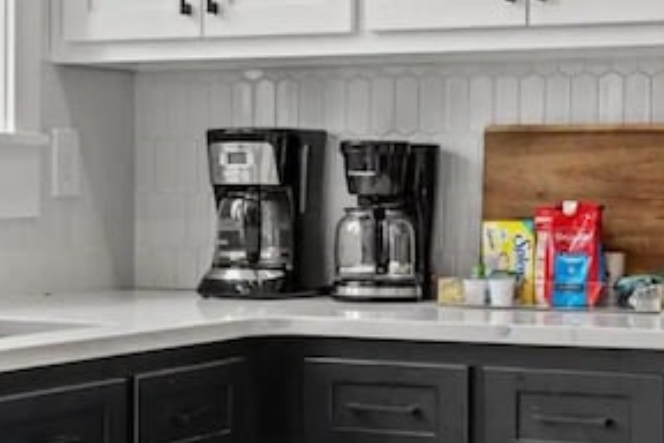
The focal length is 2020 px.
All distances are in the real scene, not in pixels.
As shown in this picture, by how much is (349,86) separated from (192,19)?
1.38 ft

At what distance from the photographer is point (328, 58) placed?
4005 mm

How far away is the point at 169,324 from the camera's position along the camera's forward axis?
3399 mm

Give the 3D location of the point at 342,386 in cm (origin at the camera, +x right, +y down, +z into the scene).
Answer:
(2, 29, 356)

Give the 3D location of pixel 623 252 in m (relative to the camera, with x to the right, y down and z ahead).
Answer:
(0.57, 0.06, 3.97)

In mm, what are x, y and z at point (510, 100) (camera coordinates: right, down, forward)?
(361, -245, 4109)

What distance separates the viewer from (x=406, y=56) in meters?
3.96

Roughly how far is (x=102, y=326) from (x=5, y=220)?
78cm

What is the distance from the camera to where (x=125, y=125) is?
14.6 ft

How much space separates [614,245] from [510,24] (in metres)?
0.53

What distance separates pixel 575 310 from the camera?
381cm

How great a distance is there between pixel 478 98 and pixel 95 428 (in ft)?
4.34

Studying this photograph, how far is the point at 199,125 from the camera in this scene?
443cm

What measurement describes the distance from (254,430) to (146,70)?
3.72 ft

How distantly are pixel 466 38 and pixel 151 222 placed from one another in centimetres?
102

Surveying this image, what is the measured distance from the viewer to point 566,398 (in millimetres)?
3381

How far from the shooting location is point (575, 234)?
3.88 m

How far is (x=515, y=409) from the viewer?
3.42 m
